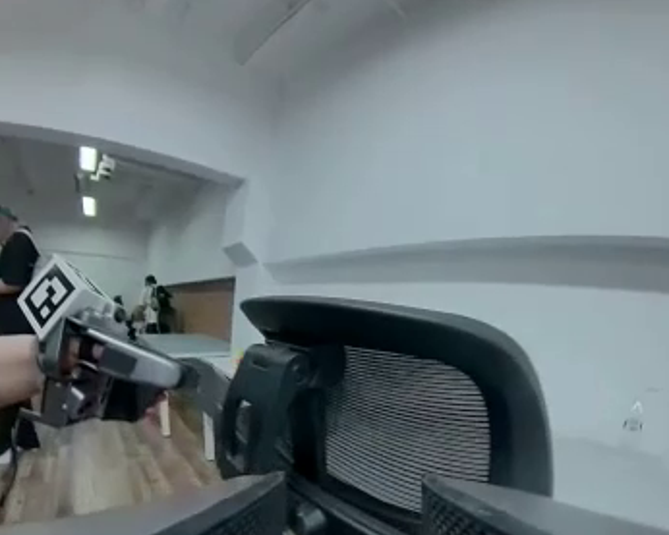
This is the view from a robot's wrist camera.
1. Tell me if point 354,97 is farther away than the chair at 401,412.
yes
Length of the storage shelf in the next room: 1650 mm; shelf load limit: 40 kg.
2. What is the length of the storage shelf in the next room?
1650 mm
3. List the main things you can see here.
mesh chair, handheld device, black-and-white marker, white table, people, ceiling lights, wall, floor
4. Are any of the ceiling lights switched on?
Yes, there are lights glowing on the ceiling in the area at the left.
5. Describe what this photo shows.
A black office chair with a mesh panel stands in front of a plain pale wall. On the left, a hand holds a device carrying a block with a black-and-white square marker, and a wide opening leads to another area with a wood-look floor, a white table and people in the background.
